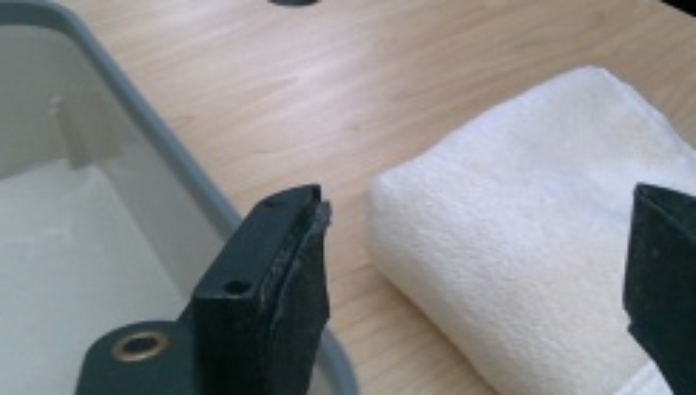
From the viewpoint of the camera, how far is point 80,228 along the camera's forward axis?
30.2 centimetres

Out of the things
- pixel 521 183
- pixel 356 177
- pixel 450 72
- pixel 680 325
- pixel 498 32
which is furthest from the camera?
pixel 498 32

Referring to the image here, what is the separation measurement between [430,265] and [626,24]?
33.3 cm

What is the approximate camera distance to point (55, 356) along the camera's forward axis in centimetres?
25.4

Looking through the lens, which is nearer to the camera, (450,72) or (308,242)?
(308,242)

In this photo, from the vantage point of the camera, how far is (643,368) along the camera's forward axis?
19.7 cm

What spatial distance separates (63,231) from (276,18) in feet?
0.74

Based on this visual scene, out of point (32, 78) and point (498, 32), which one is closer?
point (32, 78)

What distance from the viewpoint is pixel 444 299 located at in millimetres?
231

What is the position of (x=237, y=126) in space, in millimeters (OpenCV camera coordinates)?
(-62, -41, 364)

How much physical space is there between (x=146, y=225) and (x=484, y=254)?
0.497ft

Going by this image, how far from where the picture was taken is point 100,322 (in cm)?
26.5

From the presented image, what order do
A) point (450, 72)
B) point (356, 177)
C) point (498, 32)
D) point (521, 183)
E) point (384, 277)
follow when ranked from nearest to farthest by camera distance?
point (521, 183) < point (384, 277) < point (356, 177) < point (450, 72) < point (498, 32)

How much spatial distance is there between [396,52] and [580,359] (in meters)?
0.28

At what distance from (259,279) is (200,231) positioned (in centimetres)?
14.3

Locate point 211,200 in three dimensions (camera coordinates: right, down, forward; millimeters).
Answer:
(-41, 1, 194)

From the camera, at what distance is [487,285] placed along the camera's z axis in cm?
22.0

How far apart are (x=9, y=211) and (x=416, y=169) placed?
19.6cm

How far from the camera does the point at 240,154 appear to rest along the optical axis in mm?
346

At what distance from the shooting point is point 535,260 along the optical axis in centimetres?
21.7

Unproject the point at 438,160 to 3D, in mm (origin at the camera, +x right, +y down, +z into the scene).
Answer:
(39, -15, 256)

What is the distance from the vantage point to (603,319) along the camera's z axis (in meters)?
0.20

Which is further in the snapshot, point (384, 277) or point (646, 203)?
point (384, 277)
